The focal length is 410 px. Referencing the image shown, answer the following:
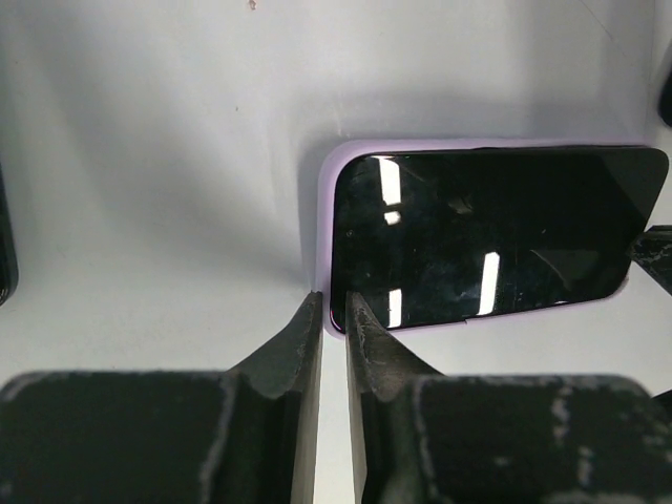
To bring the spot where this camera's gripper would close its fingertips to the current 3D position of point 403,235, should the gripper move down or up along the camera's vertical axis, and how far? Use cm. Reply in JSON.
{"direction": "up", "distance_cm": 2.3}

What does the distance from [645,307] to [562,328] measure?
56 millimetres

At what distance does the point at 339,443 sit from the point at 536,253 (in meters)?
0.121

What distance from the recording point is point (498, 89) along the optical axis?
0.501 ft

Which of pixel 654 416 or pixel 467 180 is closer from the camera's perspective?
pixel 654 416

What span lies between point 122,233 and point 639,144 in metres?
0.214

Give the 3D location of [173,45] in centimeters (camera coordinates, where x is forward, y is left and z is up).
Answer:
(12.0, 4.8, 6.1)

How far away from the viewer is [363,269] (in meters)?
0.150

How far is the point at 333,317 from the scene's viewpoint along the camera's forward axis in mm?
155

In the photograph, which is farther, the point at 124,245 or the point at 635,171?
the point at 635,171

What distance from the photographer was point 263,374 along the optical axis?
77 millimetres

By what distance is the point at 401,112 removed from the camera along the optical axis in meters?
0.145

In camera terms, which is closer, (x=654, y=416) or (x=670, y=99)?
(x=654, y=416)

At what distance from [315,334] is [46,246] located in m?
0.092

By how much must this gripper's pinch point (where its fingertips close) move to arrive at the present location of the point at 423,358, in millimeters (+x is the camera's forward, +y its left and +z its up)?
(34, -41, -31)

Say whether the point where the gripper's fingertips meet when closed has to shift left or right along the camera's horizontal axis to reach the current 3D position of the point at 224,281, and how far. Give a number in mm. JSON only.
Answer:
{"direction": "left", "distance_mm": 39}

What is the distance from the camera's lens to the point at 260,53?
127 millimetres

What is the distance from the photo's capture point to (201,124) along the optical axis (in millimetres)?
129

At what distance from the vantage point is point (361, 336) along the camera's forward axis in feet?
0.327

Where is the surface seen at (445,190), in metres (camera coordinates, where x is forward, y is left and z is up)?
(0.147, -0.039, 0.022)

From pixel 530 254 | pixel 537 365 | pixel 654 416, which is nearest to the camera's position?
pixel 654 416

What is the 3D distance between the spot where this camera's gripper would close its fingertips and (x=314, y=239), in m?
0.023

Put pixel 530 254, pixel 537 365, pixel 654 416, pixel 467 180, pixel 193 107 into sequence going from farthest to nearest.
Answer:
pixel 537 365, pixel 530 254, pixel 467 180, pixel 193 107, pixel 654 416

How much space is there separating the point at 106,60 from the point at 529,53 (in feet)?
0.475

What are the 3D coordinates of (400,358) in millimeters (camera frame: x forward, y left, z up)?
(86, -14, -23)

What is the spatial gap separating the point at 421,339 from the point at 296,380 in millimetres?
116

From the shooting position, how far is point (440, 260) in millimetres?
157
